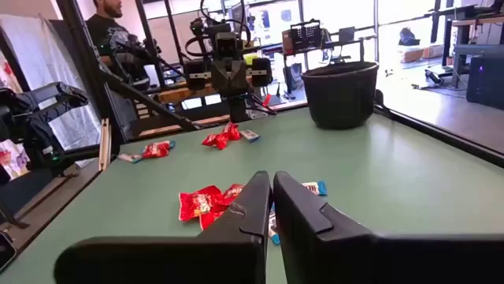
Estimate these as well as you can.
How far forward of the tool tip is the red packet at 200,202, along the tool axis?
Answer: 254 millimetres.
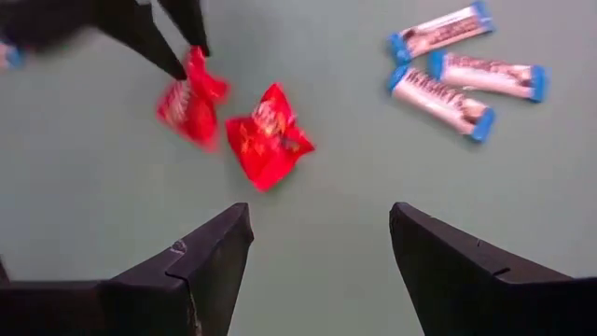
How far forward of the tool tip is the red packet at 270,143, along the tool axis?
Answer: 141 millimetres.
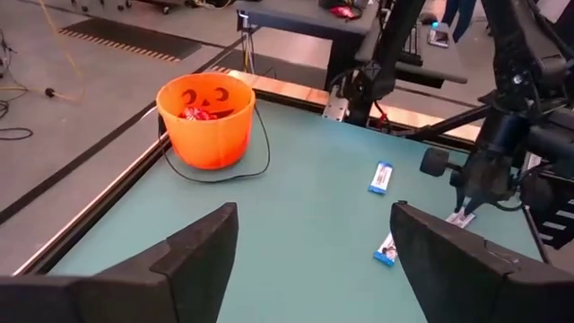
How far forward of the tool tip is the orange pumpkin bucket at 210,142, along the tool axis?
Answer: 401 millimetres.
